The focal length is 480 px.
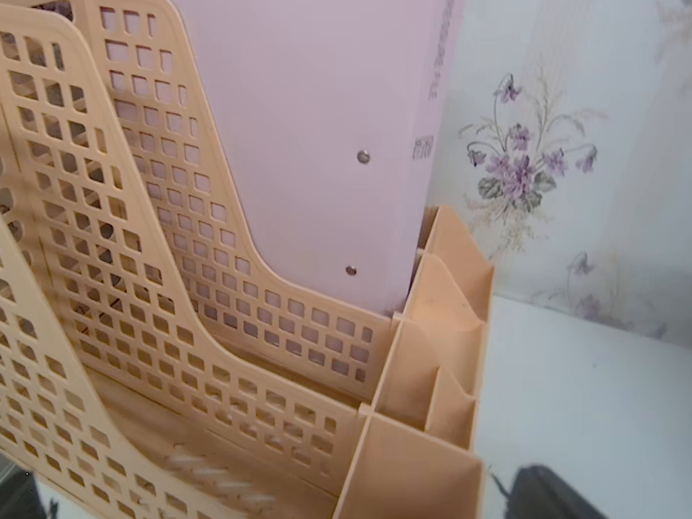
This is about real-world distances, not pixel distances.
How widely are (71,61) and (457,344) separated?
0.345 meters

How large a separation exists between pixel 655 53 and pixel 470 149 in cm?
15.9

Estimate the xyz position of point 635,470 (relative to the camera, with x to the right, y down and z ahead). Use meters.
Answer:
(0.206, 0.142, 0.400)

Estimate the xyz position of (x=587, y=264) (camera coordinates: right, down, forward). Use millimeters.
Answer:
(237, 1, 527)

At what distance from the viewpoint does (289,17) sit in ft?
0.848

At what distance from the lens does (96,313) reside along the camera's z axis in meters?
0.336

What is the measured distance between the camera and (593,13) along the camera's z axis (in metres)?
0.419

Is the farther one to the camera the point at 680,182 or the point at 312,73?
the point at 680,182

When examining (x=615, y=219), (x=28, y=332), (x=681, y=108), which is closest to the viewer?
(x=28, y=332)

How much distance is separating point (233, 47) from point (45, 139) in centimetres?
12.2

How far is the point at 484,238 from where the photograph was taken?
542 millimetres

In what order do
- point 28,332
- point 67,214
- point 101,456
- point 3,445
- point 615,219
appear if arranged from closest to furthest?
1. point 28,332
2. point 101,456
3. point 67,214
4. point 3,445
5. point 615,219

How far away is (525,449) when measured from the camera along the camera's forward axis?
39.9 centimetres

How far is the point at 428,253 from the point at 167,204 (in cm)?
21.2

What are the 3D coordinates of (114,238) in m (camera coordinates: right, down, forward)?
(-0.149, -0.013, 0.294)

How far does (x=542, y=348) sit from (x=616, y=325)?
119 mm

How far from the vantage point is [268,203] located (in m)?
0.337

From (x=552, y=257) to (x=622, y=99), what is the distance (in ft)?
0.510

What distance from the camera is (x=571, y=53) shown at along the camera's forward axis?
43.7 centimetres

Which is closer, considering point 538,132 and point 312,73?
point 312,73

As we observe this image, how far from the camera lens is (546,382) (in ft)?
1.477

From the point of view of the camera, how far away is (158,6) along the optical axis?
0.278 meters

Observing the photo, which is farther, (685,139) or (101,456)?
(685,139)
